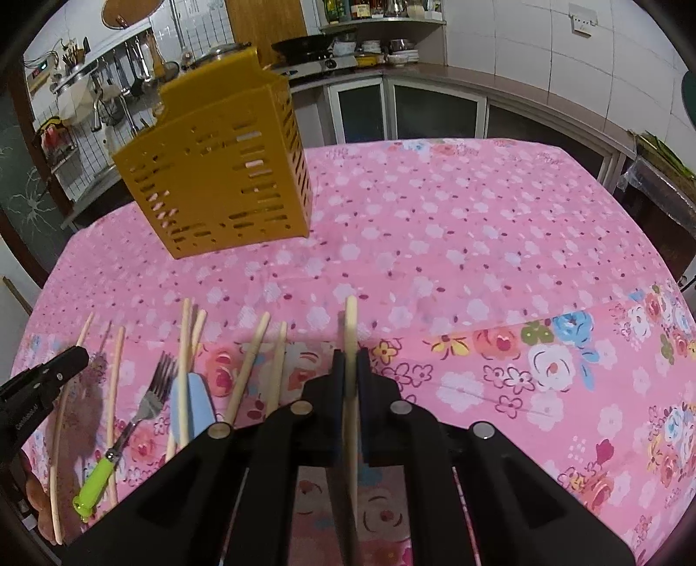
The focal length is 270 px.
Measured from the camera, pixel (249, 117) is 14.3 cm away.
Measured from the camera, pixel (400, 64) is 110.1 cm away.
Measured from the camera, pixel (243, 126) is 14.8 cm away.
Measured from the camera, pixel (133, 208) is 34.6 cm away.
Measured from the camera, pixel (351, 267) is 19.5 cm away.
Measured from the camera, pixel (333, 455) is 6.0 cm away.
